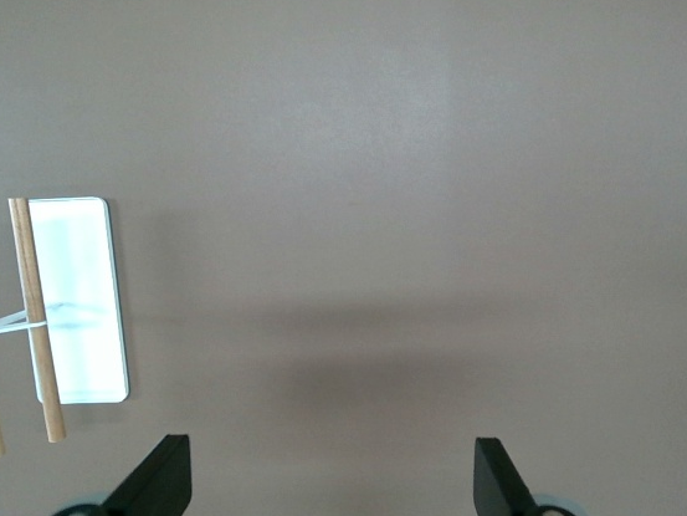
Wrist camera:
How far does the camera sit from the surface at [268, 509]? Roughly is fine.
59 cm.
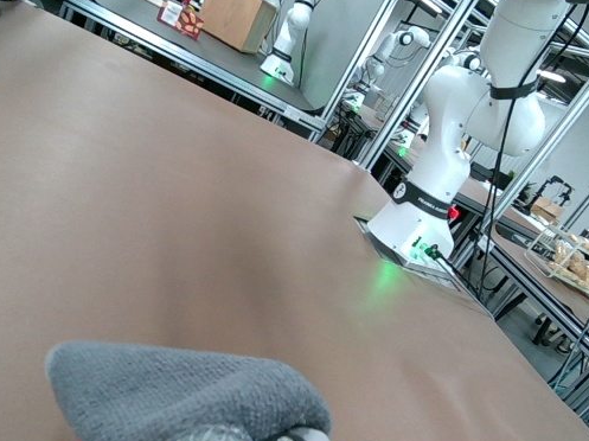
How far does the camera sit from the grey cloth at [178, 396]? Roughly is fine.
14 cm.
